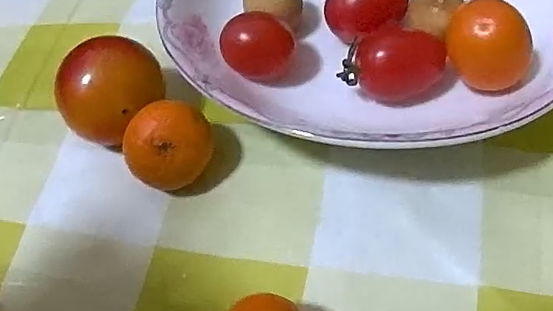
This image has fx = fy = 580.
### If you push the red apple toward the centre of the photo, on which side of it are you, right or left?
a) right b) left
b

### Which way should the green-and-white checked cloth @ <526, 226> be pushed to move it toward the nearest side edge of the photo, right or left?
a) left b) right
b

### Is the red apple's pixel x-coordinate less than half the image width?
a) no b) yes
b

